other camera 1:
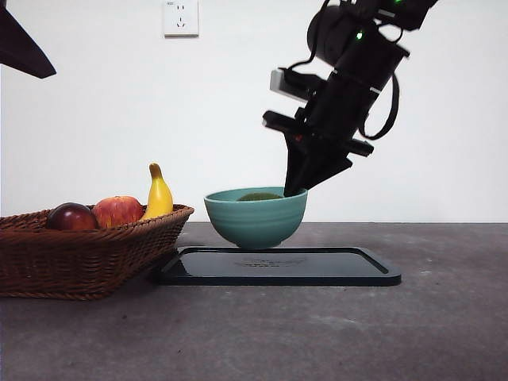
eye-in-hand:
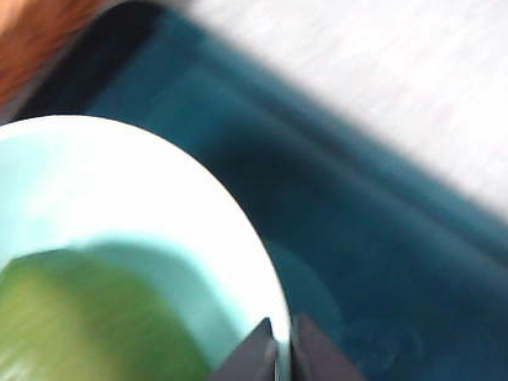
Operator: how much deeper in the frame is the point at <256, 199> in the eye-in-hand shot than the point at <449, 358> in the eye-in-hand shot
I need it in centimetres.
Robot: With the point at <449, 358> in the eye-in-hand shot set to zero depth, the point at <256, 199> in the eye-in-hand shot sits at 2.9 cm.
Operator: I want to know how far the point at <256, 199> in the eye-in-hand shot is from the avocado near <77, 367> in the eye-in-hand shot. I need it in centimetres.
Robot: Straight-line distance, the point at <256, 199> in the eye-in-hand shot to the avocado near <77, 367> in the eye-in-hand shot: 10.5 cm.
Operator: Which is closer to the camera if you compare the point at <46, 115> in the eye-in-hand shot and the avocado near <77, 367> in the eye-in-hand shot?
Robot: Of the two, the point at <46, 115> in the eye-in-hand shot and the avocado near <77, 367> in the eye-in-hand shot, the one nearest the camera is the avocado near <77, 367> in the eye-in-hand shot.
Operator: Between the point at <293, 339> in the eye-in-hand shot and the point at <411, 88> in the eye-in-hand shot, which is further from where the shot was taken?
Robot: Out of the point at <411, 88> in the eye-in-hand shot and the point at <293, 339> in the eye-in-hand shot, the one further from the camera is the point at <411, 88> in the eye-in-hand shot.
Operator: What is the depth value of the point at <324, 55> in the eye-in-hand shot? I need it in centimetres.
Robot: The distance between the lens and the point at <324, 55> in the eye-in-hand shot is 22.7 cm.
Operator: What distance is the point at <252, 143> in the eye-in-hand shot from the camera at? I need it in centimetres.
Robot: The point at <252, 143> in the eye-in-hand shot sits 22.2 cm from the camera.
